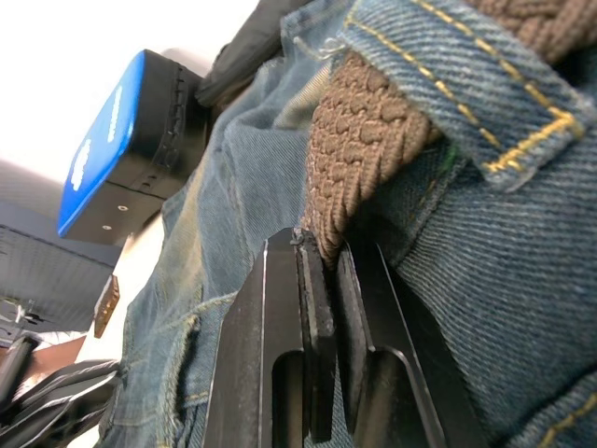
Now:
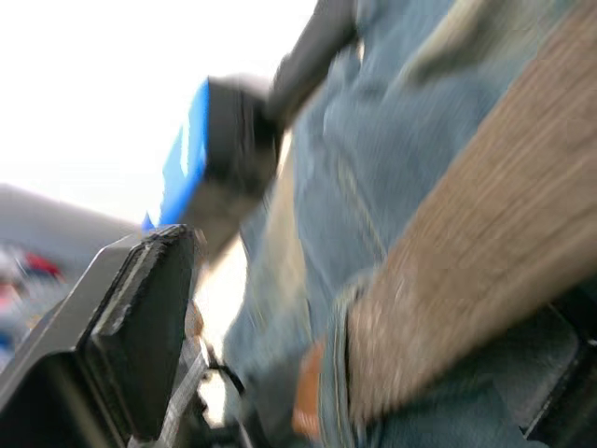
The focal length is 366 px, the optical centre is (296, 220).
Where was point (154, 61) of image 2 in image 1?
[90, 23]
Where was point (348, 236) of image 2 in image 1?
[230, 238]
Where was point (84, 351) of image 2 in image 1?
on the gripper
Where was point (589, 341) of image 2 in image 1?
on the gripper
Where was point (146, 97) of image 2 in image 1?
[79, 59]
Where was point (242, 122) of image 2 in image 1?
[176, 104]
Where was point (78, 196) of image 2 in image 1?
out of view
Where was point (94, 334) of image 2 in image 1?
on the gripper
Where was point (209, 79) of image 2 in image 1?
[147, 54]
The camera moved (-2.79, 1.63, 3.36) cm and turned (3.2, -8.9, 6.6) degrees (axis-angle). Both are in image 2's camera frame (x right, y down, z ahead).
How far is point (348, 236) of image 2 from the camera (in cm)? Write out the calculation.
Match in image 1: (230, 238)
Lens distortion: small
Corrected for the turn = (230, 238) rotated by (-3.2, 8.9, -6.6) degrees = (291, 262)
Parallax in x = 291 - 348 = -57 px
Pixels from centre = 291 - 296 = -5 px
Depth = (focal length * move right - pixels from centre * move ahead) / parallax = (366 * (-2.79) - (-5) * 3.36) / (-57) = (-1021.14 - (-16.8)) / (-57) = -1004.34 / (-57) = 17.6 cm
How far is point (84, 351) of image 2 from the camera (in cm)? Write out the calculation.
Match in image 1: it moves with the camera, so can't triangulate
Depth: about 5.5 cm
